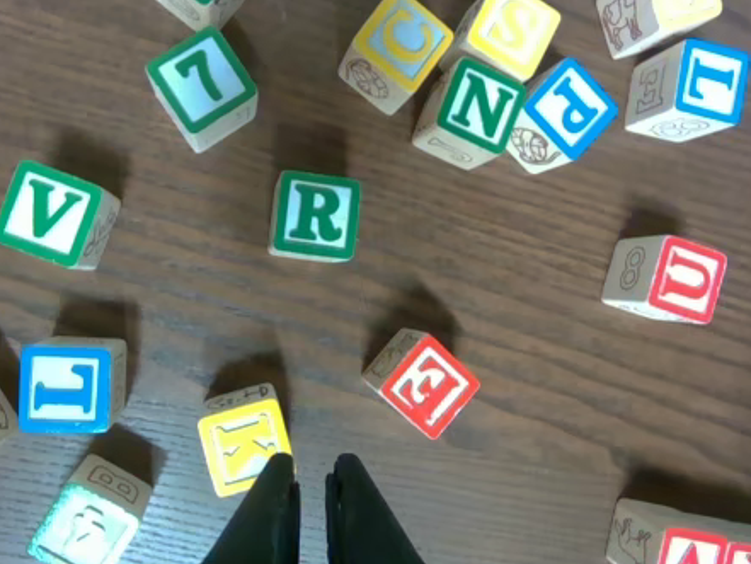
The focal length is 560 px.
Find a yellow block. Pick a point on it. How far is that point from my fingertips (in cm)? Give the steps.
Where the fingertips would meet: pixel (303, 486), depth ≈ 9.5 cm
Yellow block: pixel (242, 433), depth ≈ 20.0 cm
Ahead = object depth - fingertip depth = 20.0 - 9.5 = 10.5 cm
Right of the fingertips ≈ -2.3 cm
Down from the fingertips ≈ 1.8 cm
Straight-line distance = sqrt(ahead^2 + right^2 + down^2) = sqrt(10.5^2 + (-2.3)^2 + 1.8^2) = 10.9 cm
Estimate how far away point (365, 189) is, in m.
0.234
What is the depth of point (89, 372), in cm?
19.2
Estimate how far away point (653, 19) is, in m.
0.220
